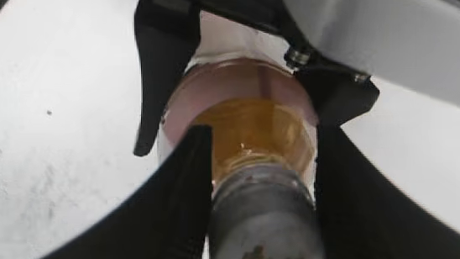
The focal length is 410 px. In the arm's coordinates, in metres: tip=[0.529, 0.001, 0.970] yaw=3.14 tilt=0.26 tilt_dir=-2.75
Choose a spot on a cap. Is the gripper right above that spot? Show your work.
Cap: at (268, 250)
Spot straight below the gripper: (266, 160)
Offset right in the image ≈ -0.008 m
Offset up in the image ≈ -0.007 m
Image right, in the arm's axes = (cos(yaw), sin(yaw)) = (cos(3.14), sin(3.14)) = (-1.000, 0.002)
Image up, in the arm's axes = (-sin(yaw), cos(yaw)) = (-0.002, -1.000)
Move = offset right * image right + offset up * image up = -0.008 * (-1.000, 0.002) + (-0.007) * (-0.002, -1.000) = (0.008, 0.007) m
Target = tip + move = (0.529, 0.001) + (0.008, 0.007) = (0.537, 0.008) m
Length of the move = sqrt(0.008^2 + 0.007^2) = 0.011 m
Lined up (within 0.02 m)? 0.011 < 0.02, so yes
